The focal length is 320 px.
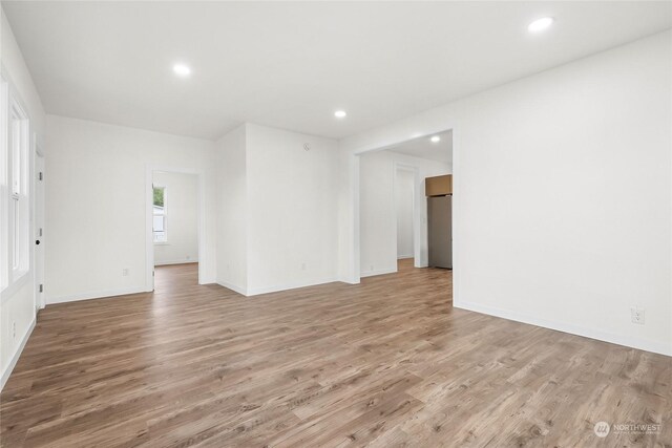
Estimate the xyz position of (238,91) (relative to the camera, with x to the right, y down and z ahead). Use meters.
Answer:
(-1.13, -1.54, 3.74)

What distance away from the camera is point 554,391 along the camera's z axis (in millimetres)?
2061

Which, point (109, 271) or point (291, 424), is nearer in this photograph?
point (291, 424)

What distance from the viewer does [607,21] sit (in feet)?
8.12

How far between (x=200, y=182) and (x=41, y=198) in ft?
7.24

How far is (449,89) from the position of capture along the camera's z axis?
373 centimetres

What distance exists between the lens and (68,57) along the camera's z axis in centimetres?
293

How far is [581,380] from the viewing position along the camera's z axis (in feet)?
7.25

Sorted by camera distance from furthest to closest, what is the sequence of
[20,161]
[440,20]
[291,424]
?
[20,161] > [440,20] > [291,424]

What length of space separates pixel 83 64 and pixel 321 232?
3891 millimetres

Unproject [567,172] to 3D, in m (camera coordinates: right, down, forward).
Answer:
(2.26, -0.50, 3.14)

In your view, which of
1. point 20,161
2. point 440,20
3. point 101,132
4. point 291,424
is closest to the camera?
point 291,424

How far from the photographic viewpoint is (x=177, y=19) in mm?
2396

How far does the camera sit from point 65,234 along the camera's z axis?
460cm

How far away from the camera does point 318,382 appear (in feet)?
7.23

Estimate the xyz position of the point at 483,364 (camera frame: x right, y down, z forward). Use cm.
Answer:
(113, 108, 246)

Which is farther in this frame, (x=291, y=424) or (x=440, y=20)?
(x=440, y=20)

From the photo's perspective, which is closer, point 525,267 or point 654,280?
point 654,280

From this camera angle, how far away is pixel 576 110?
121 inches

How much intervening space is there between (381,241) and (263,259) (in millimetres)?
2813

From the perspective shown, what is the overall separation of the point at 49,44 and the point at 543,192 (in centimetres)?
474

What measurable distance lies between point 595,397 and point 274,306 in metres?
3.29

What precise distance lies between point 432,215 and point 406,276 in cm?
207
